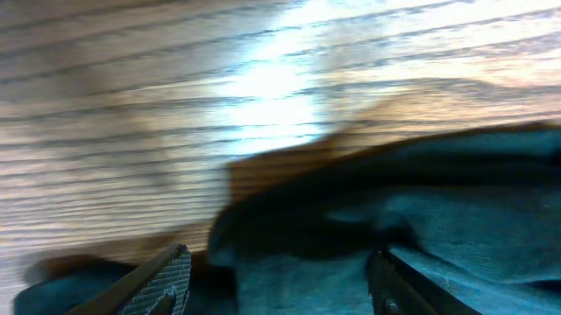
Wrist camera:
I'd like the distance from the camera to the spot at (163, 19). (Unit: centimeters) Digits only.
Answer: 6.2
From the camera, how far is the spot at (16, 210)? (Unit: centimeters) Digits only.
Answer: 10.1
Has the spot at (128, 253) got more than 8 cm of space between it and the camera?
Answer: yes
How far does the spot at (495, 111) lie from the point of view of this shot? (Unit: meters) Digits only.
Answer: 0.093
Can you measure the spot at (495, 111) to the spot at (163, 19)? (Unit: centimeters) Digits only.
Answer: 10.2
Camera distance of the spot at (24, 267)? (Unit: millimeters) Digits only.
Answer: 129
